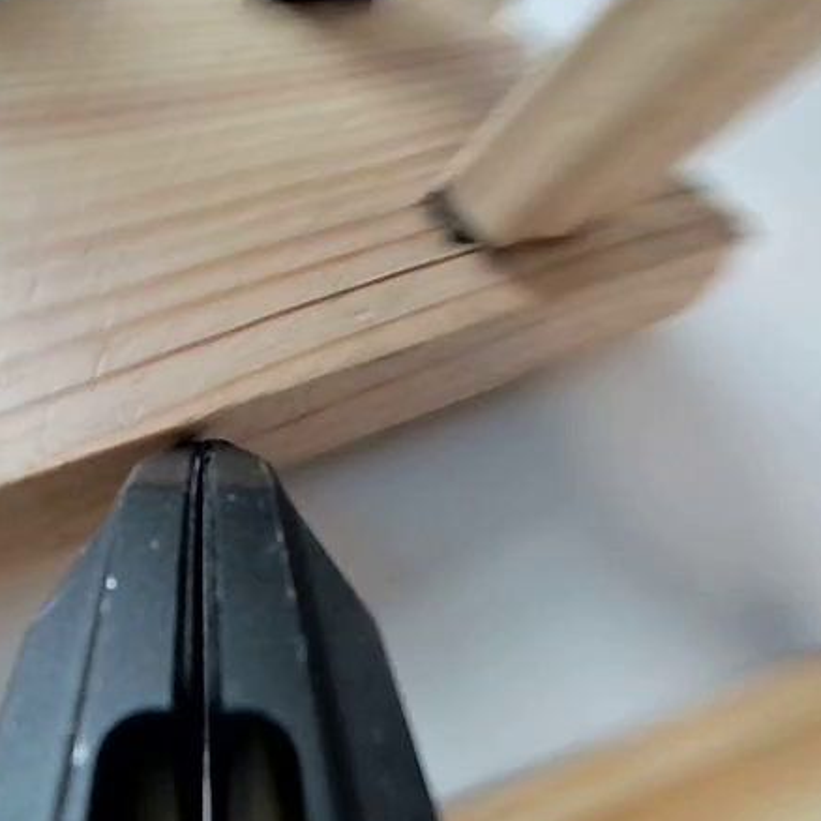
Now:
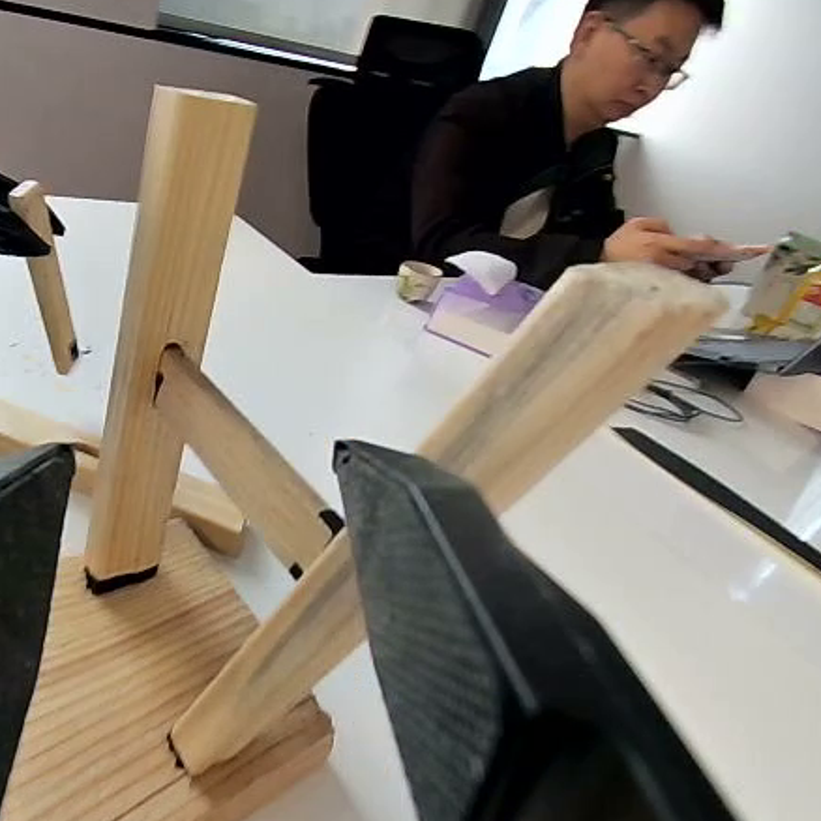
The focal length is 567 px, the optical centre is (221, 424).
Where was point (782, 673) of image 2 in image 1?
out of view
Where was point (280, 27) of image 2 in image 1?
out of view
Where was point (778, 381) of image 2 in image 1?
out of view
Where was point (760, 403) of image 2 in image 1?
out of view
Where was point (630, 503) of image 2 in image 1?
out of view
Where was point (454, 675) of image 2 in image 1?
on the gripper
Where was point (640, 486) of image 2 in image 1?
out of view
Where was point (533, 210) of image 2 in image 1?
out of view
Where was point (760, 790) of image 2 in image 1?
out of view
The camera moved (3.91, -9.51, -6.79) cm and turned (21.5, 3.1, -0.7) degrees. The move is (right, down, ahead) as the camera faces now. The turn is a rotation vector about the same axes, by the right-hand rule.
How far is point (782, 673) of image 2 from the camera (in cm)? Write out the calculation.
Same point in image 1: out of view, so can't triangulate
Estimated depth ≈ 34.4 cm
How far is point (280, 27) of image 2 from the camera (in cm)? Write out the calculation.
Same point in image 1: out of view, so can't triangulate
Estimated depth ≈ 153.8 cm
